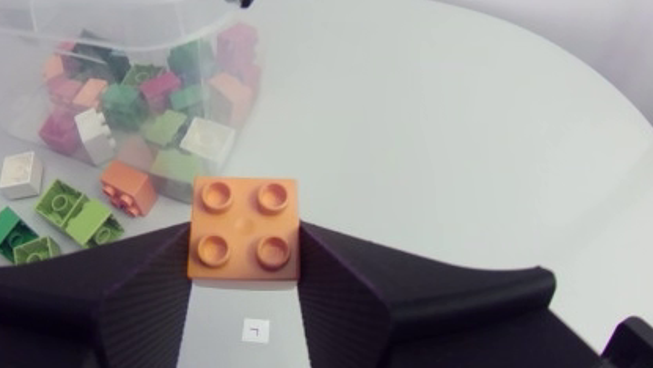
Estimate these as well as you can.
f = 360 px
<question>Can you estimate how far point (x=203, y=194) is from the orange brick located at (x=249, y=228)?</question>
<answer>1.6 centimetres</answer>
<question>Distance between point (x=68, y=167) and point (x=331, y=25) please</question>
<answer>32.3 centimetres</answer>
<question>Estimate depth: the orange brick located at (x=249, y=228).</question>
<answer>9.5 centimetres</answer>
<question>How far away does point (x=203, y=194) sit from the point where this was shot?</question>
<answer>9.3 centimetres</answer>
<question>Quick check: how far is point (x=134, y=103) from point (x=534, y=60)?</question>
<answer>51.1 centimetres</answer>
